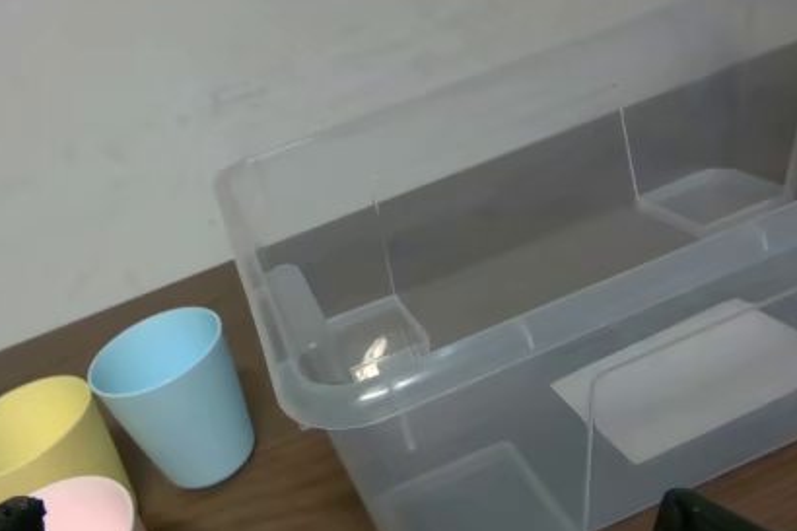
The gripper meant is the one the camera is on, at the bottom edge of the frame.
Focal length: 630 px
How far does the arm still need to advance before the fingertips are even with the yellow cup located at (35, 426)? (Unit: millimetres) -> 211 millimetres
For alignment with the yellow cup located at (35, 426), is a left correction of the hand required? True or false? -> true
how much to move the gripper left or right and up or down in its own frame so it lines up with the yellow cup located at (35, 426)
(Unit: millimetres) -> left by 167 millimetres and down by 143 millimetres
